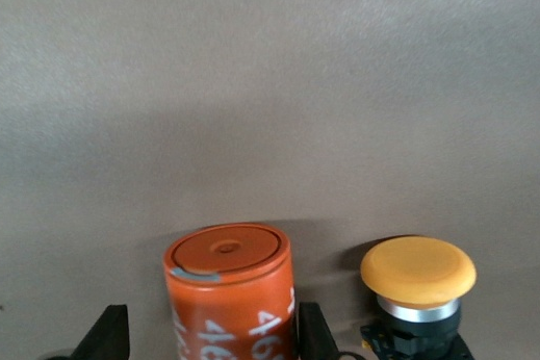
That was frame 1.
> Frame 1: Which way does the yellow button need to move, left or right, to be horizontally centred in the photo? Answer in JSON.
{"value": "left"}
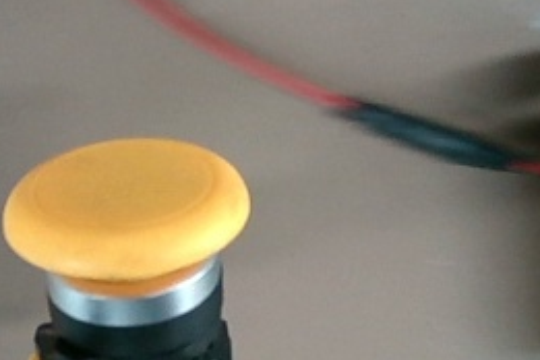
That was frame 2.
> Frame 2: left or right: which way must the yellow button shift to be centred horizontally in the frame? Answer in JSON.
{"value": "right"}
